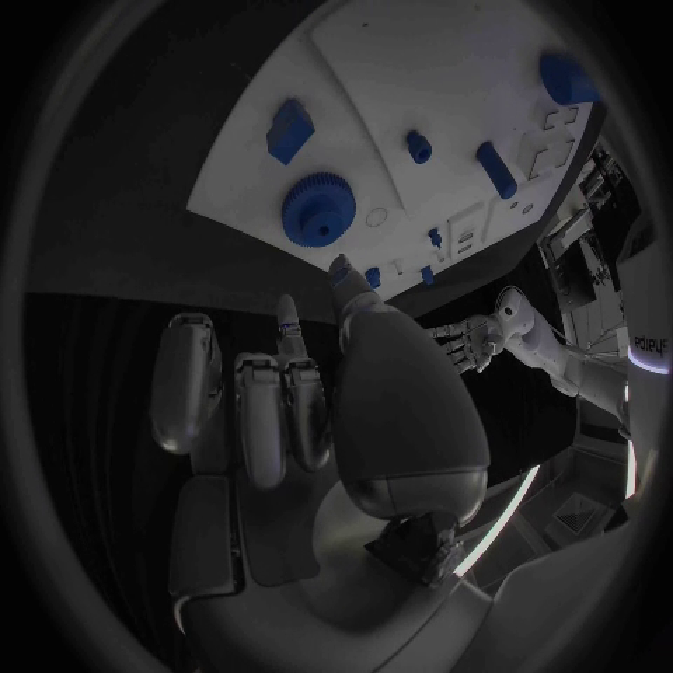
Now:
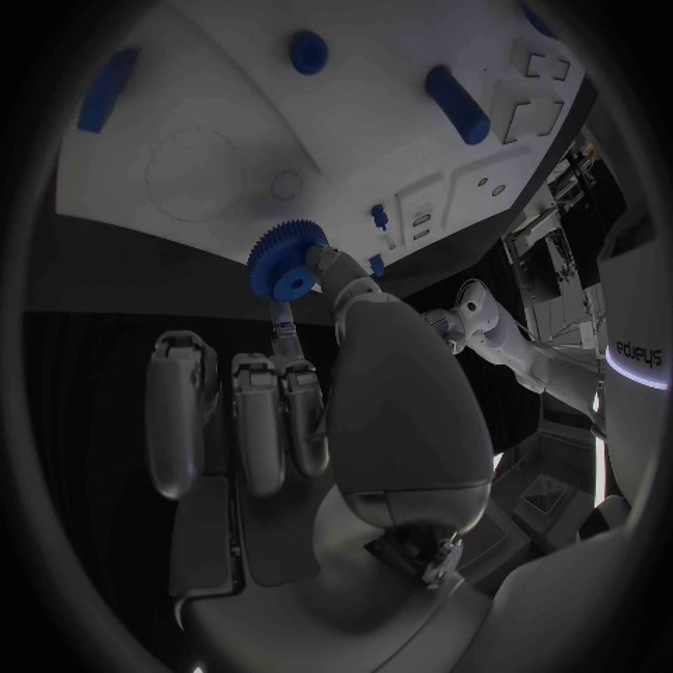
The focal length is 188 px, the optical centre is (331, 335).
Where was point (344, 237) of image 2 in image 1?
[404, 253]
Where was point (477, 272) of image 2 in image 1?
[514, 279]
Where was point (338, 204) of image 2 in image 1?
[407, 229]
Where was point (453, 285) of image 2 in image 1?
[492, 291]
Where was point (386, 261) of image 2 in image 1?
[434, 271]
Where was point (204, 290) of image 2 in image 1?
[289, 292]
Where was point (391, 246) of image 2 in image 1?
[441, 259]
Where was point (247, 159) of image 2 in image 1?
[356, 198]
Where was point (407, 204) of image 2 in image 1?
[456, 226]
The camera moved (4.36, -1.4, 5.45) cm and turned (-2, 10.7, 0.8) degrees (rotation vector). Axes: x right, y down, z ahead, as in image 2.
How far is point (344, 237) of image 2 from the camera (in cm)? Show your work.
Match in image 1: (404, 253)
Lens distortion: too large to triangulate
Depth by eye ≈ 20.6 cm
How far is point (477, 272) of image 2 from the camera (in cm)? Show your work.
Match in image 1: (514, 279)
Lens distortion: too large to triangulate
Depth by eye ≈ 105.8 cm
